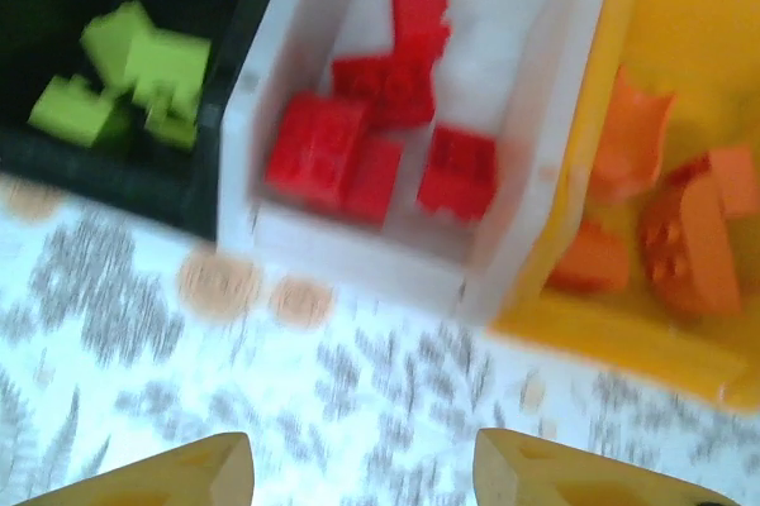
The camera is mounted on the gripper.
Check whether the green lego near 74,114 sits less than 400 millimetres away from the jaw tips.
yes
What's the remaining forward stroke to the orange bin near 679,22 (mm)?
approximately 183 millimetres
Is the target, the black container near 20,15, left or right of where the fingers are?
left
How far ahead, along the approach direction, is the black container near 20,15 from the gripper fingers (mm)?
approximately 169 millimetres
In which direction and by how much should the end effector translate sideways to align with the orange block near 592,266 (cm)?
10.0 centimetres to the right
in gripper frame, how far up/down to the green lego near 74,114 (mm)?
40 millimetres up
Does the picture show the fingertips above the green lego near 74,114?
no
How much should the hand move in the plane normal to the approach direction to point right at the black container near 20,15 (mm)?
146 millimetres to the left / 80 millimetres up
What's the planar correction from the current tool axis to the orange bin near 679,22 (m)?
0.149 metres to the right / 0.078 metres up
